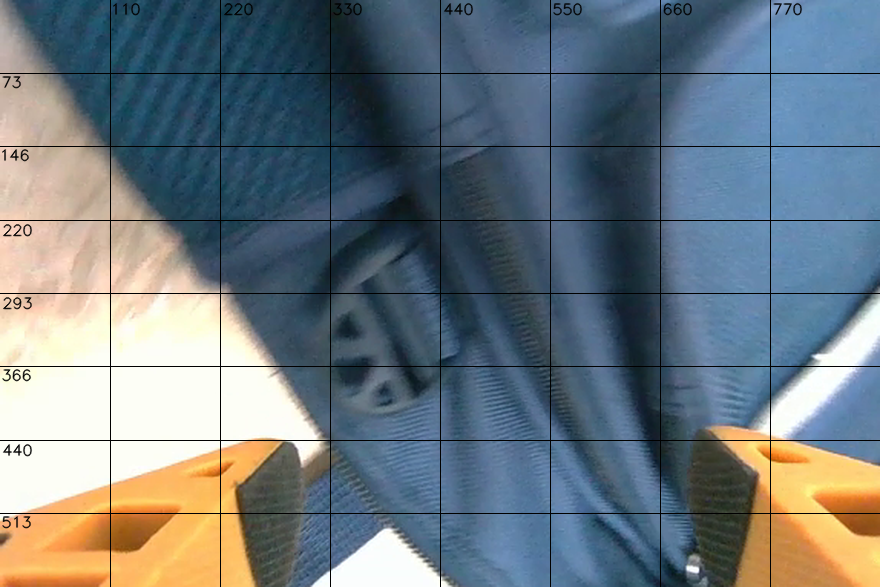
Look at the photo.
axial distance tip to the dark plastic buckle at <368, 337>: 1.0 in
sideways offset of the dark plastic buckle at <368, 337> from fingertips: Left by 0.9 in
